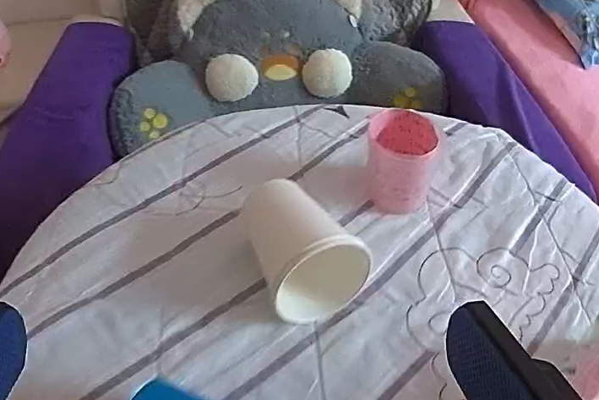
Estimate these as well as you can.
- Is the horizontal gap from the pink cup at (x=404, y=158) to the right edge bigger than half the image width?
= no
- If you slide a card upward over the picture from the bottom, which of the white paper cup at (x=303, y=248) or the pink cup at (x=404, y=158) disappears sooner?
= the white paper cup
